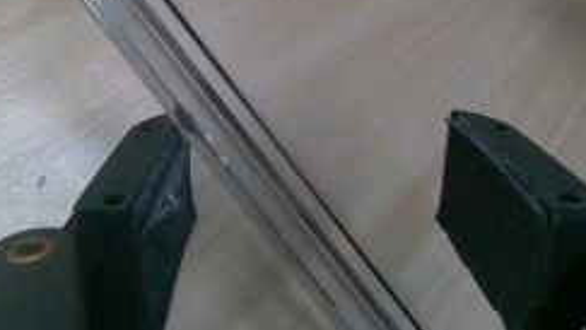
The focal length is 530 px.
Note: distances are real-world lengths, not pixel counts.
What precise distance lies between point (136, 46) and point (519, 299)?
92mm

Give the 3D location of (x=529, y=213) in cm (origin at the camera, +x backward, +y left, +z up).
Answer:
(-7.2, -3.2, -0.6)

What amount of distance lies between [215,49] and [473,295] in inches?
3.48

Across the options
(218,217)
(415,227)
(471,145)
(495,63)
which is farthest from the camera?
(495,63)

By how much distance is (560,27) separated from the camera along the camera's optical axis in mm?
187

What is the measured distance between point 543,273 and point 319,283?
5.6cm

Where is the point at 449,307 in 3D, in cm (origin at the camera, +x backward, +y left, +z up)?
(-13.1, -3.8, -3.4)

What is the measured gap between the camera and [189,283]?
107 millimetres

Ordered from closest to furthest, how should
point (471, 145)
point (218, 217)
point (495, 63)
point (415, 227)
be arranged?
point (471, 145) < point (218, 217) < point (415, 227) < point (495, 63)

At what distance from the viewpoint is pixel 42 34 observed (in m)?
0.11

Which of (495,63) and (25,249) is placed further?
(495,63)

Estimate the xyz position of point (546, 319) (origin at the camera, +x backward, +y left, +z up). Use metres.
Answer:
(-0.075, -0.034, -0.021)

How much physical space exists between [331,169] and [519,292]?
0.06m

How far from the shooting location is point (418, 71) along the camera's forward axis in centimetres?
15.1

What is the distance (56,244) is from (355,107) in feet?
0.30

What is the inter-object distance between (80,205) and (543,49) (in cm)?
16.5

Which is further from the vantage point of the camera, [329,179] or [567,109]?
[567,109]

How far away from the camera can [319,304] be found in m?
0.12

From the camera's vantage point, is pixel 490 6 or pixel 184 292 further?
pixel 490 6

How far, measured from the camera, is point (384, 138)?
0.14 m

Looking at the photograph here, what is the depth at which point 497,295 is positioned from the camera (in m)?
0.08

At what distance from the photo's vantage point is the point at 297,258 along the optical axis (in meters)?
0.12

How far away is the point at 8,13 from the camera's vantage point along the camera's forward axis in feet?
0.35
